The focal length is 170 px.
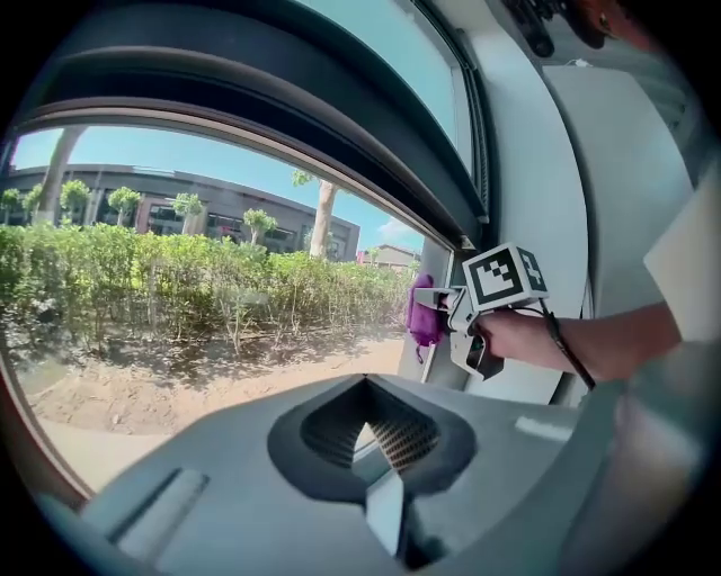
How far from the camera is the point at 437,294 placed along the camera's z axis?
24.7 centimetres

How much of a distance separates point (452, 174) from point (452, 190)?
0.03 m

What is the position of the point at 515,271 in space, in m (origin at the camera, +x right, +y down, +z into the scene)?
(0.163, -0.018, 0.141)

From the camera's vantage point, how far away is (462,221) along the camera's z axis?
1.005 ft

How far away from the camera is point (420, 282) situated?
306 mm

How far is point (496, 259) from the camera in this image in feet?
0.52

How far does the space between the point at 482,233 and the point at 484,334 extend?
13.78 inches

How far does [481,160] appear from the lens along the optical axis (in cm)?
34.6

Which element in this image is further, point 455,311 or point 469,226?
point 469,226

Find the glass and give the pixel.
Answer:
(204,282)

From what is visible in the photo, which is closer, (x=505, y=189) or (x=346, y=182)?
(x=346, y=182)

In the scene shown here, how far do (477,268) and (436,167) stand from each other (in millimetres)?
166

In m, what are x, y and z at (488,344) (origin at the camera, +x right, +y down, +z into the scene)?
(0.172, 0.075, 0.190)

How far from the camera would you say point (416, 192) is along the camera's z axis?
0.26 meters

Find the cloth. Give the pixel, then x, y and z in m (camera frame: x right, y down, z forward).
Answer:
(425, 321), at (0.115, 0.057, 0.287)

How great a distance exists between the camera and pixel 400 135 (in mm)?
151

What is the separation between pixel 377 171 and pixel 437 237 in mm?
246

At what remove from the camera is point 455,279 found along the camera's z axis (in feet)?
1.49
